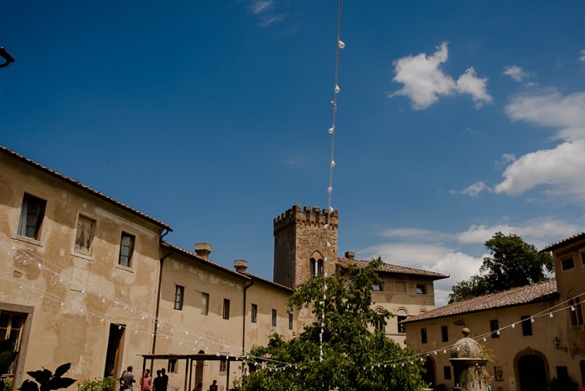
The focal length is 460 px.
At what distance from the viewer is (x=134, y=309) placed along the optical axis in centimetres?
1827

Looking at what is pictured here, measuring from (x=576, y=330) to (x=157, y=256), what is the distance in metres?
20.9

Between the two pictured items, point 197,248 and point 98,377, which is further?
point 197,248

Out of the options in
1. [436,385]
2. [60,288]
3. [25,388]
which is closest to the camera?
[25,388]

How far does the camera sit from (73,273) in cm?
1584

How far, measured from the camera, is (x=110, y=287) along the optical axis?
17330 mm

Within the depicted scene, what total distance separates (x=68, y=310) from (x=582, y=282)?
22.8m

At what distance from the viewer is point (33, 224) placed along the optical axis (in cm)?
1495

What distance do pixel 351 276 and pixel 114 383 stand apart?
9261 millimetres

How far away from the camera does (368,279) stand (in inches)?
649

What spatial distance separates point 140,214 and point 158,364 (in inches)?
244

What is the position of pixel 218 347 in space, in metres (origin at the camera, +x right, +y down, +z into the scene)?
(-3.73, 7.73, 23.82)

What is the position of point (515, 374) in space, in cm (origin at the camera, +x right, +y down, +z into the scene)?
(1323, 1062, 2677)

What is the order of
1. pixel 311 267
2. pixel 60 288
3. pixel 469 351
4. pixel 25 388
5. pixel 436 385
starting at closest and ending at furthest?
pixel 25 388, pixel 60 288, pixel 469 351, pixel 436 385, pixel 311 267

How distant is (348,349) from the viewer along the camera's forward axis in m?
15.0

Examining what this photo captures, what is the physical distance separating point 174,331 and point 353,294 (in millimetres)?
8677

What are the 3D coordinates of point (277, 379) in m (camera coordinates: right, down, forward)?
(-0.45, 5.72, 14.43)

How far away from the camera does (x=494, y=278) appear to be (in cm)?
4724

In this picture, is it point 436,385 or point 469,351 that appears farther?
point 436,385

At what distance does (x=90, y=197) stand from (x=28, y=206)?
7.71 ft

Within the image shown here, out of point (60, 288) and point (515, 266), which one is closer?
point (60, 288)

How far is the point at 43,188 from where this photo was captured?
50.1 feet

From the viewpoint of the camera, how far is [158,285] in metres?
19.7
